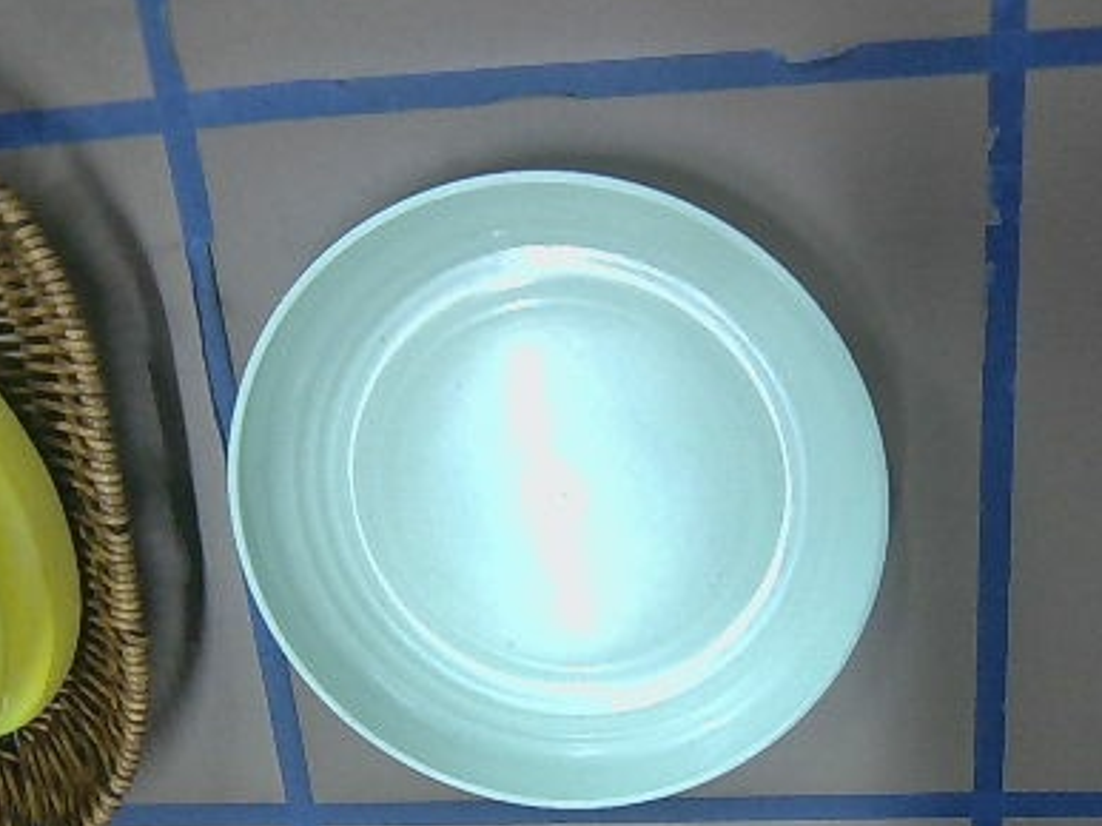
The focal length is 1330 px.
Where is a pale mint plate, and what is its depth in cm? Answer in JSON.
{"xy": [559, 462], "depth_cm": 40.8}
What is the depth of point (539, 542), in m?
0.418
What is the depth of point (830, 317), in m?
0.393
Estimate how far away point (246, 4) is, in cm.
37.4
